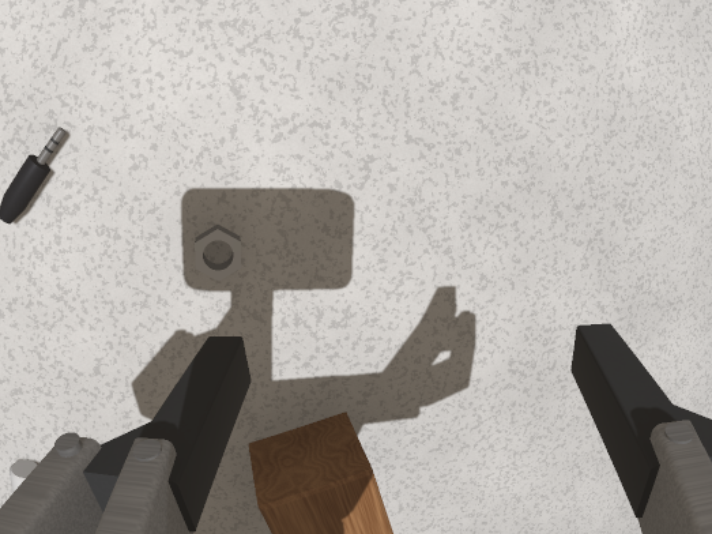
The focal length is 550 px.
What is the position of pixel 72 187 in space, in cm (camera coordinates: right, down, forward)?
(-9.9, -2.7, 17.6)

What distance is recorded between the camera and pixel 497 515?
0.27 metres

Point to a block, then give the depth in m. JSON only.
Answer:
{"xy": [320, 495], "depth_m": 0.184}

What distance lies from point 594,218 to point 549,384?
82mm

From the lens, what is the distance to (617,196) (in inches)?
9.06

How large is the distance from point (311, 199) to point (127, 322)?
0.08m

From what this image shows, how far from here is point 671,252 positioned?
0.25m

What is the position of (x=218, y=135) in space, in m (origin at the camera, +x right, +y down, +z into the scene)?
(-0.048, -0.045, 0.184)

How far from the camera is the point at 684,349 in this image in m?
0.27

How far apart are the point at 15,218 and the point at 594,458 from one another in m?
0.30

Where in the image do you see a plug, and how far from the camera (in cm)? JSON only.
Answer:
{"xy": [27, 181], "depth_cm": 16.3}

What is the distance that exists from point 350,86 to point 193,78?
5.5cm

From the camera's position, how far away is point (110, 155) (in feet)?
0.58

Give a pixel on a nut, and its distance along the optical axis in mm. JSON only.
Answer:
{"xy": [211, 267], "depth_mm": 189}

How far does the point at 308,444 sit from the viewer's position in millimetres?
209

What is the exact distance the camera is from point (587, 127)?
0.22 meters

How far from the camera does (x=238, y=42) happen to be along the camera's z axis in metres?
0.18
